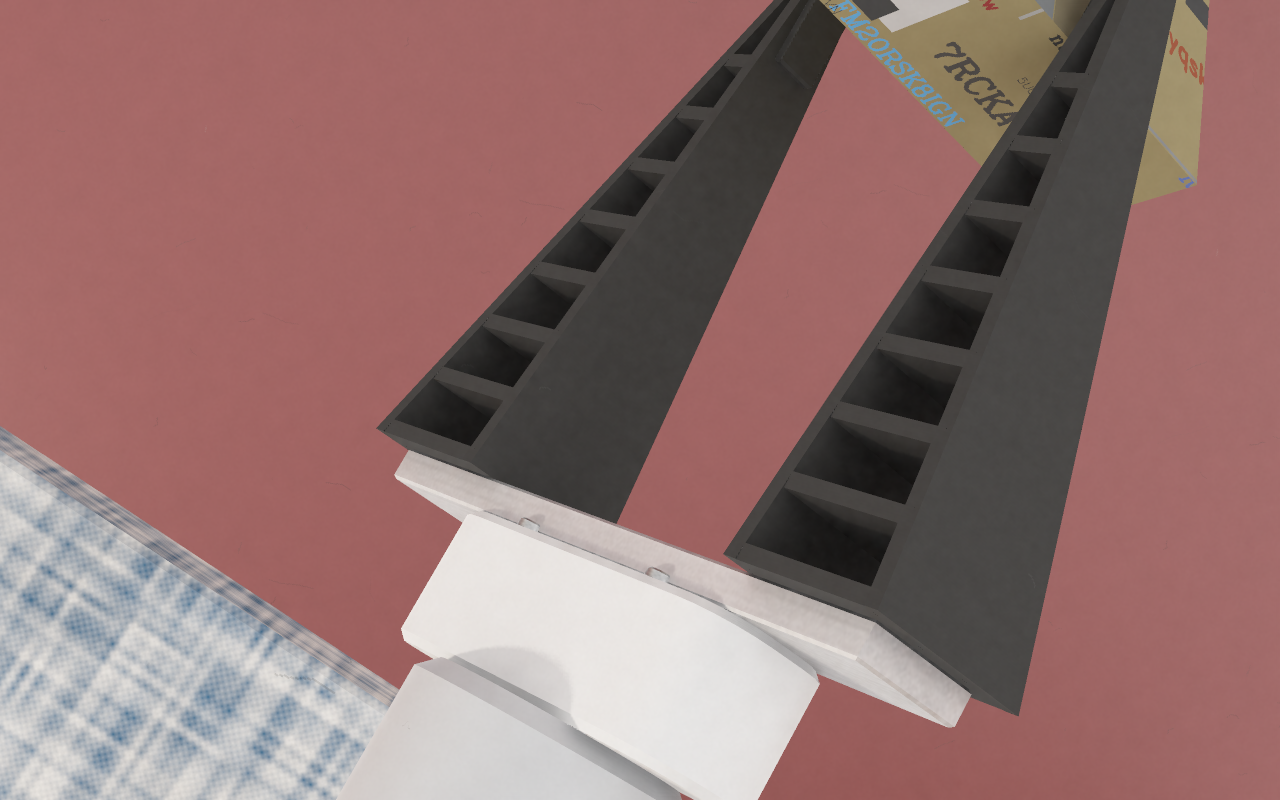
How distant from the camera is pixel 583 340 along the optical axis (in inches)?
13.69

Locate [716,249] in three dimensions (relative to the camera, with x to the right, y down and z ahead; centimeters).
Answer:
(1.3, -2.6, 36.1)

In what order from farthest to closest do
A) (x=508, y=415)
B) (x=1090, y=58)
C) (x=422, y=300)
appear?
(x=422, y=300)
(x=508, y=415)
(x=1090, y=58)

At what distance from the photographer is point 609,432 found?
0.354 meters

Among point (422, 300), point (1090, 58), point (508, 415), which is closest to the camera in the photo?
point (1090, 58)

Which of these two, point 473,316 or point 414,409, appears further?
point 473,316

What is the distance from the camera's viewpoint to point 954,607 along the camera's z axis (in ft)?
0.892

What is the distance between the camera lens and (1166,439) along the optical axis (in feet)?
3.849

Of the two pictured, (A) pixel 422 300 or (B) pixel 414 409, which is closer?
(B) pixel 414 409

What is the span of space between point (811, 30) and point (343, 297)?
0.833 metres

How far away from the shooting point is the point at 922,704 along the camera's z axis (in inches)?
10.85

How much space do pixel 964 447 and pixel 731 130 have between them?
10.3cm

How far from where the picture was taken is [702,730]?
11.21 inches

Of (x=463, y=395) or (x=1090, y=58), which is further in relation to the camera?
(x=463, y=395)

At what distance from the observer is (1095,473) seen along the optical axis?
1.173 meters

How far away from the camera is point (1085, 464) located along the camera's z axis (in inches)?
46.19

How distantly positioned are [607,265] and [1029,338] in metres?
0.088

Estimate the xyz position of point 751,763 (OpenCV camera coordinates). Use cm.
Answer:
(1.6, 5.1, 29.0)

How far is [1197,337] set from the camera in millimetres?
1172

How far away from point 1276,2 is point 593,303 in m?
0.925

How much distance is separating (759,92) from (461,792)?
0.138m

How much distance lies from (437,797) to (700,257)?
113 millimetres

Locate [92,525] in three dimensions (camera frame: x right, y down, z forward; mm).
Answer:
(-133, 30, 500)
